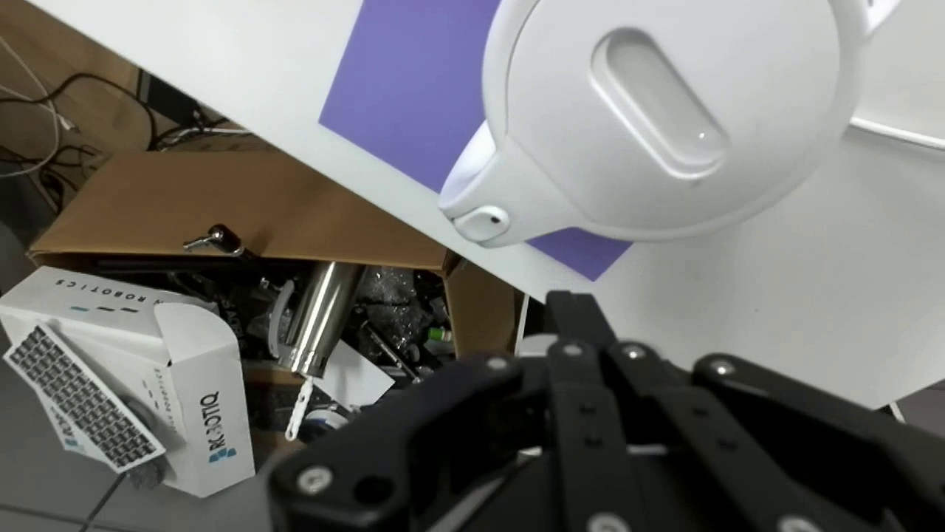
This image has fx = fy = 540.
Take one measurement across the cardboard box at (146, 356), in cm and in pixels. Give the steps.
Real span ~ 51.4 cm
Opposite edges: (48, 266), (252, 455)
Span in the image = sqrt((252 - 48)**2 + (455 - 266)**2) = 278 px
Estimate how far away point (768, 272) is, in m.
0.427
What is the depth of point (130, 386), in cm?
93.1
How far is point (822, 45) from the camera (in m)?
0.162
